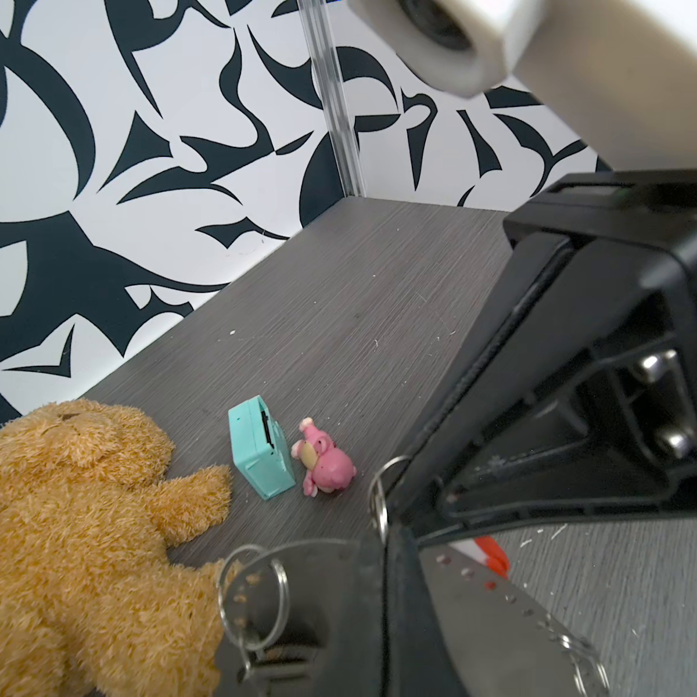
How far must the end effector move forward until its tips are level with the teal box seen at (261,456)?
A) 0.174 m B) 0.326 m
A
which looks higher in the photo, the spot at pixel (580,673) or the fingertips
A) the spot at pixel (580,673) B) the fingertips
B
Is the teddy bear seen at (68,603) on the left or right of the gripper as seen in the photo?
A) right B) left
B
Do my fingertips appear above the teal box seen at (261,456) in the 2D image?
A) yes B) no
B
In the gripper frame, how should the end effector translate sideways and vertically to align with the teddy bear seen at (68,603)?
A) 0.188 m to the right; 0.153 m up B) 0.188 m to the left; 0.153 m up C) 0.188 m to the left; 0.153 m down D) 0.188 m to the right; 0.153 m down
C
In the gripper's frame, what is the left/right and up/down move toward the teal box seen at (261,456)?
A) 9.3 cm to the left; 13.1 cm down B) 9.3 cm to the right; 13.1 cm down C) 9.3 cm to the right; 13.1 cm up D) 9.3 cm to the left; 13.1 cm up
A
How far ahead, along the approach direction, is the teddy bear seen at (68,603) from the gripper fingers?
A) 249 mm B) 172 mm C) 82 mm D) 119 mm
C
